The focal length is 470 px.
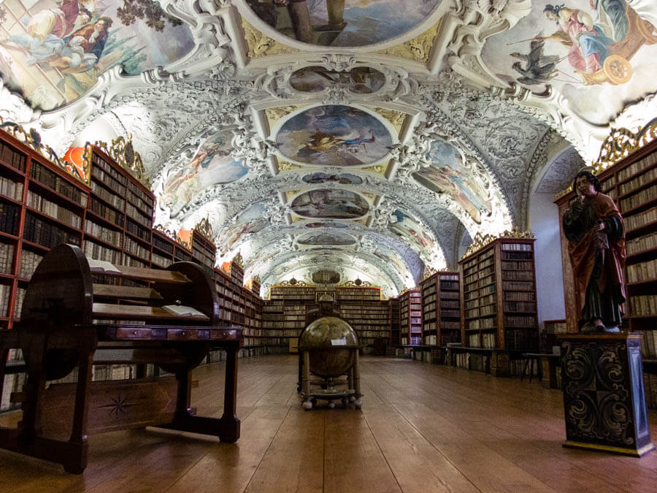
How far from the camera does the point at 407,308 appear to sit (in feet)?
83.1

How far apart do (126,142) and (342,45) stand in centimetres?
487

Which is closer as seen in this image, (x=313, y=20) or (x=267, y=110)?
(x=313, y=20)

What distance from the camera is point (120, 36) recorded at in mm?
7754

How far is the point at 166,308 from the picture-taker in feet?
13.1

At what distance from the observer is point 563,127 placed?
9.10 meters

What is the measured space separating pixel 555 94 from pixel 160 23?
7275 millimetres

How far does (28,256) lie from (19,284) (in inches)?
16.2

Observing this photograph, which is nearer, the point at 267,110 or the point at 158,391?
the point at 158,391

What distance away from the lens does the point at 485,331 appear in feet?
45.0

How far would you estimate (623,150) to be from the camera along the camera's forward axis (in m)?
7.55

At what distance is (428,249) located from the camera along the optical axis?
20061 mm

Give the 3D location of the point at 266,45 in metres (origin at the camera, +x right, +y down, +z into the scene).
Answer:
(-1.20, -3.90, 9.10)

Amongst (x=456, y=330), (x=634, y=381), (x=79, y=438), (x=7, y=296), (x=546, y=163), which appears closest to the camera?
(x=79, y=438)

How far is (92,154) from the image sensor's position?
8.22 metres

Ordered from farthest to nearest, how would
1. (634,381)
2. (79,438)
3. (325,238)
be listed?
1. (325,238)
2. (634,381)
3. (79,438)

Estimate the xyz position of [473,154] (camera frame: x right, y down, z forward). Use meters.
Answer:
(3.63, -2.30, 11.71)

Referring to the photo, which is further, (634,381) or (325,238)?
(325,238)

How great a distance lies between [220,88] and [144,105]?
1625 millimetres

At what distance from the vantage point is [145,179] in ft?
34.7

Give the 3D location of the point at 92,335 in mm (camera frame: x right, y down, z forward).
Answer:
(-1515, 572, 2996)

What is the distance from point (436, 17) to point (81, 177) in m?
6.67

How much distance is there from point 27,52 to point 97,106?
173 cm
